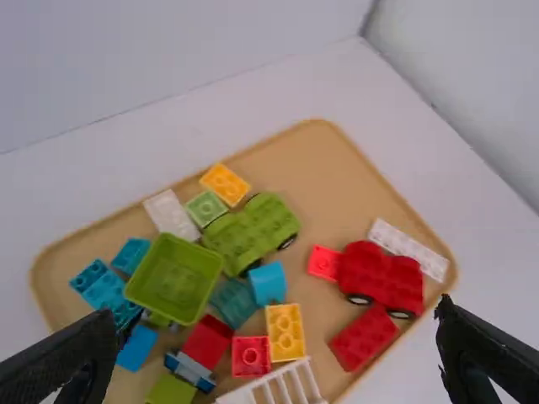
true length of the yellow brick at 285,332: 48 millimeters
the yellow brick at 285,332 grip opening: 33 millimeters
the red brick at 250,356 width: 33 millimeters
the red brick at 250,356 → the white rack at 273,389 length: 33 millimeters
